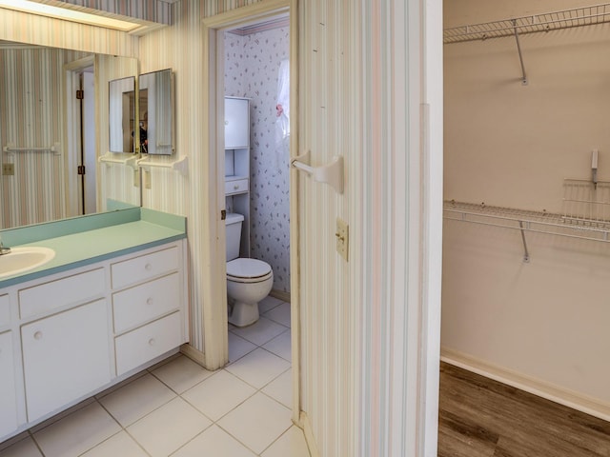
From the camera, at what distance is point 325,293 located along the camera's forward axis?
1.49 m

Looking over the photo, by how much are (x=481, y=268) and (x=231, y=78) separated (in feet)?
8.11

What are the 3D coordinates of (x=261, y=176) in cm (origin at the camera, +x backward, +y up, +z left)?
(-358, 45, 38)

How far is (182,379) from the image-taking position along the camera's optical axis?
8.01 feet

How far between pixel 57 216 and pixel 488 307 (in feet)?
8.28

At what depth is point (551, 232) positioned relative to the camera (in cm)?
210

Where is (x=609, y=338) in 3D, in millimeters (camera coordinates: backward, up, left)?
(-2004, -539, -1490)

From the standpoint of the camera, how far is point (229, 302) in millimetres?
3387

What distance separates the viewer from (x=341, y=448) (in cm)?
134

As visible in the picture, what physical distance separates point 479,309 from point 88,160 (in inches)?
98.4

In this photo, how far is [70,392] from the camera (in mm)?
1988

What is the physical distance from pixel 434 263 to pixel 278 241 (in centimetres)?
287

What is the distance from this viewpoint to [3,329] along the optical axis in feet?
5.65

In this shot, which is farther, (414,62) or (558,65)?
(558,65)

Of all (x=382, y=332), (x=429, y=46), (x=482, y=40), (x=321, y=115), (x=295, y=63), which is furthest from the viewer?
(x=482, y=40)

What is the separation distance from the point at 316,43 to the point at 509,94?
1.23 m

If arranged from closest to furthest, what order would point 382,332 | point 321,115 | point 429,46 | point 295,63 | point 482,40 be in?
1. point 429,46
2. point 382,332
3. point 321,115
4. point 295,63
5. point 482,40

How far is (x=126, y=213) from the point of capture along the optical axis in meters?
2.69

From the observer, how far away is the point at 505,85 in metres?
2.18

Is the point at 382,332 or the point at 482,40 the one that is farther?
the point at 482,40

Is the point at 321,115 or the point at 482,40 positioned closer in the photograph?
the point at 321,115

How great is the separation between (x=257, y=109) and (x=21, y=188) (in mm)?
1911

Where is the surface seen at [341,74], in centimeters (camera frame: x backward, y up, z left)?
(-120, 45, -11)
